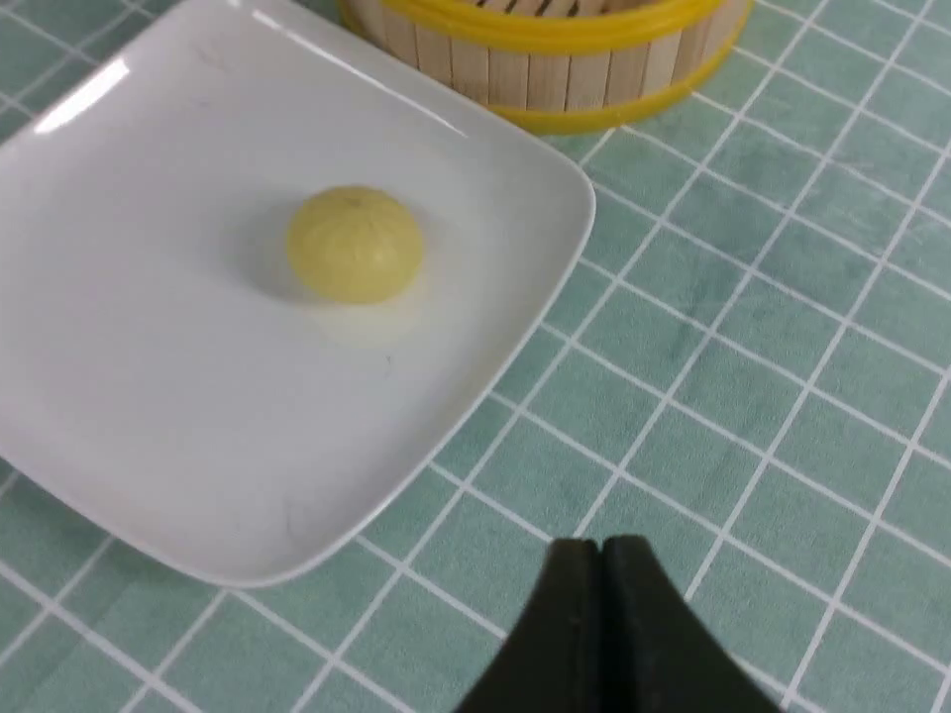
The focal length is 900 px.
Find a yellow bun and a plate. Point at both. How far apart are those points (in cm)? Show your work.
Yellow bun: at (354, 239), depth ≈ 36.1 cm
Plate: at (226, 409), depth ≈ 36.8 cm
Difference across the image ≈ 8.7 cm
Depth difference = 36.8 - 36.1 = 0.7 cm
Straight-line distance = √(difference across the image² + depth difference²) = √(8.7² + 0.7²) = 8.7 cm
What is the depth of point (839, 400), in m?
0.389
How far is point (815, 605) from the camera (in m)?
0.346
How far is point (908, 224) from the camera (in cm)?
43.4
